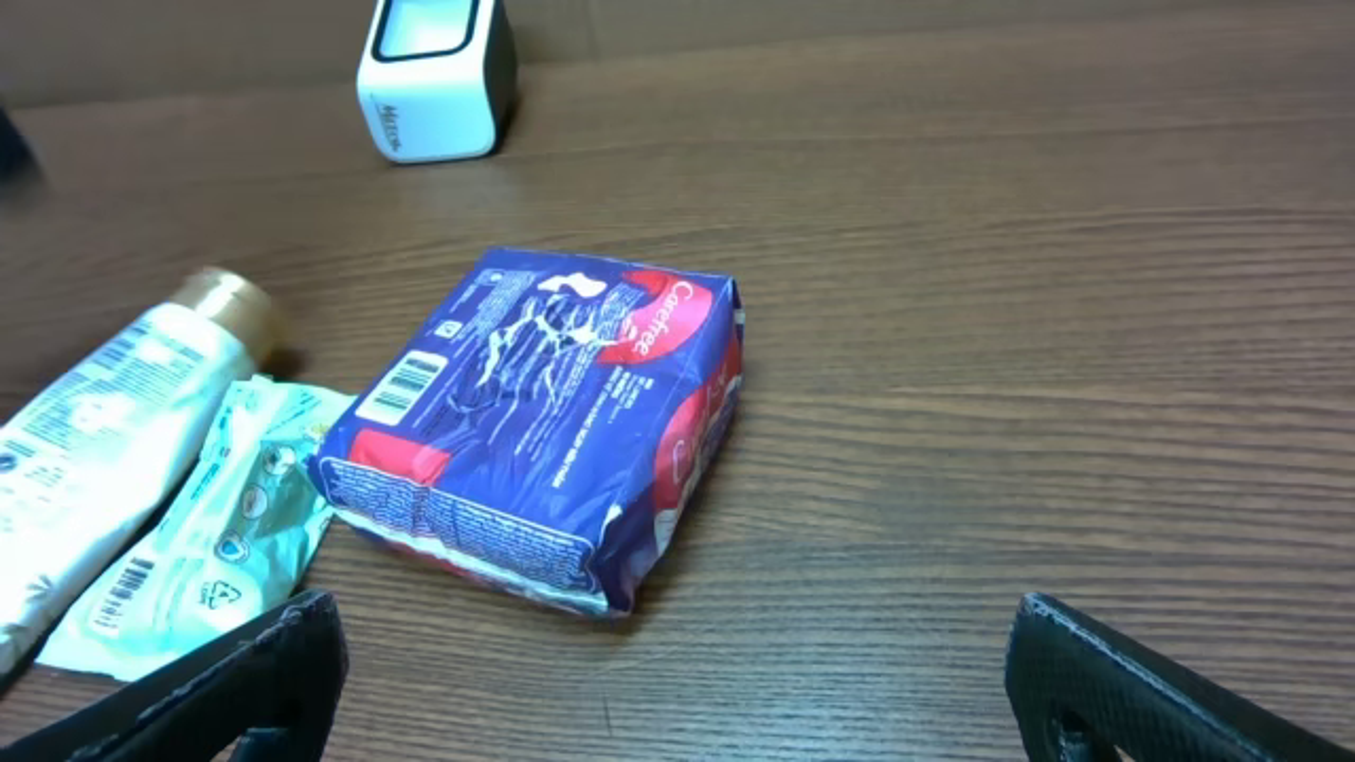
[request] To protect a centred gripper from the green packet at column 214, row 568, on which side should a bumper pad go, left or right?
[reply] left
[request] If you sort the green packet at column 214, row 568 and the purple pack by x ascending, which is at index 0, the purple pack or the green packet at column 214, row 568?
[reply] the green packet
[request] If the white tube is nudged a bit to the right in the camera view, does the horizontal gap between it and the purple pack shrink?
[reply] yes
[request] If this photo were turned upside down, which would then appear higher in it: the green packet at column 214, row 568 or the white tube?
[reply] the green packet
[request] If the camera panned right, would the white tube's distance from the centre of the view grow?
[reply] yes
